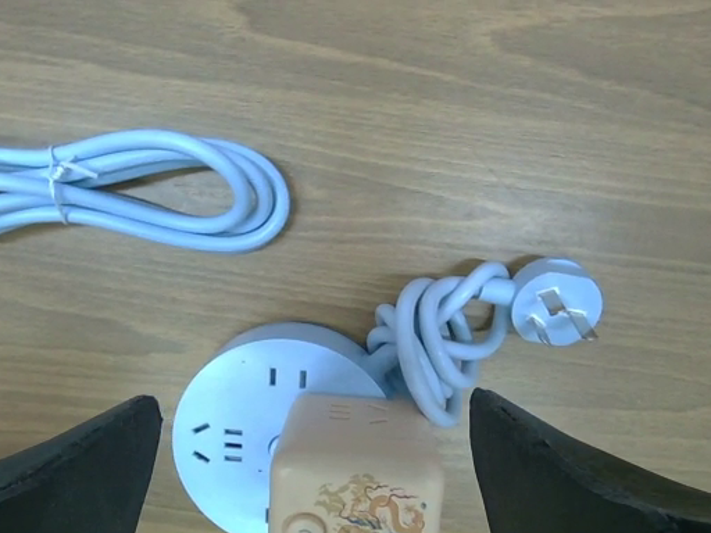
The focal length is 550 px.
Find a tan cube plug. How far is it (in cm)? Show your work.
Location: (354, 469)
Edges: (272, 491), (440, 508)
Size in pixels = √((440 - 272)² + (508 - 491)²) = 169 px
True size ≈ 5.4 cm
Depth = focal length · true size / size in pixels = 550 · 5.4 / 169 = 17.6 cm
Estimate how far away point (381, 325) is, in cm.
23.7
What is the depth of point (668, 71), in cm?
23.3
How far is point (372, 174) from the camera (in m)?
0.24
